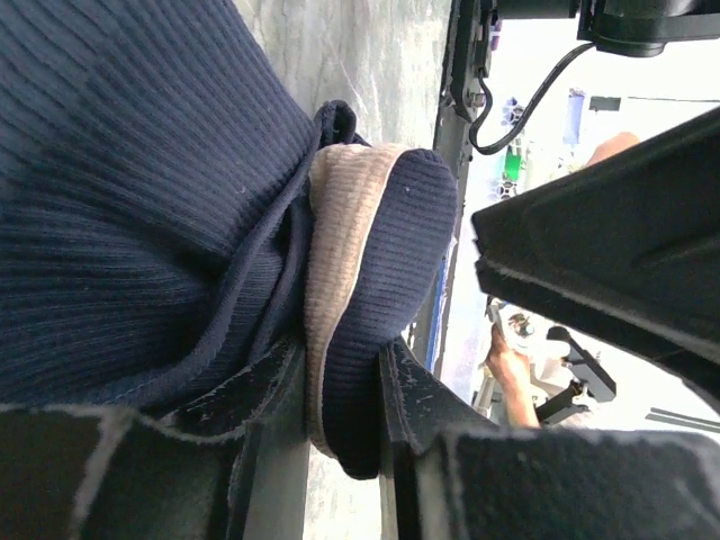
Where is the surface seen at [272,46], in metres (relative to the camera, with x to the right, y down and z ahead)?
(-0.022, -0.056, 0.122)

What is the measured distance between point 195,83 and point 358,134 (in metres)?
0.101

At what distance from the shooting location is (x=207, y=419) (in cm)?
7.3

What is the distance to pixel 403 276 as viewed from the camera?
120 millimetres

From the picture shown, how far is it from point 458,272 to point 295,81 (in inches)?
12.85

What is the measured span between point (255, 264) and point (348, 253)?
0.021 m

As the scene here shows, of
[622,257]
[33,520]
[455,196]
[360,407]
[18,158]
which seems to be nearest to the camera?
[33,520]

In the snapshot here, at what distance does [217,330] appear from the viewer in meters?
0.092

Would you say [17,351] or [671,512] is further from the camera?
[17,351]

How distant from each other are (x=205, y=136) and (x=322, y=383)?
4.9 cm

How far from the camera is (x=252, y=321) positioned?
0.352 ft

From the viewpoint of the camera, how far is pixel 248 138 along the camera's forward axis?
9.5 cm

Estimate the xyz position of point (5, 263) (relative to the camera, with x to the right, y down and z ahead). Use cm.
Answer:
(-4.6, -0.1, 6.3)

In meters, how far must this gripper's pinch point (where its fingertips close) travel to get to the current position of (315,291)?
0.039

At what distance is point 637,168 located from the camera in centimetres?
9.9

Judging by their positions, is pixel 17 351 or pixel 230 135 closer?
pixel 17 351

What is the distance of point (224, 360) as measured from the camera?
10.0 cm

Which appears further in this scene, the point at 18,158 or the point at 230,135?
the point at 230,135

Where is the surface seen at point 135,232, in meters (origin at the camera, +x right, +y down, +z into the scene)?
(-0.035, -0.006, 0.077)

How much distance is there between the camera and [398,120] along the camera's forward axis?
22.8 cm

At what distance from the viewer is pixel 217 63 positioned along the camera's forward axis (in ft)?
0.270

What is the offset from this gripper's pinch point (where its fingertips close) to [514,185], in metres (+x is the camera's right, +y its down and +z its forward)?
(0.262, -0.160, 0.657)

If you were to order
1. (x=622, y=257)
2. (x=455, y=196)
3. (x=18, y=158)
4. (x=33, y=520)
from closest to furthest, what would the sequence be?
(x=33, y=520)
(x=18, y=158)
(x=622, y=257)
(x=455, y=196)

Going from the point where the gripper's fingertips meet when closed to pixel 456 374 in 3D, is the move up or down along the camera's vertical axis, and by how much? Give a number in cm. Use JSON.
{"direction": "down", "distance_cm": 9.9}

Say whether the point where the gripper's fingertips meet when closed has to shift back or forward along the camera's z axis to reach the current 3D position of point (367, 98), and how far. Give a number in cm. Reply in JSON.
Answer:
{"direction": "forward", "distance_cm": 3.7}
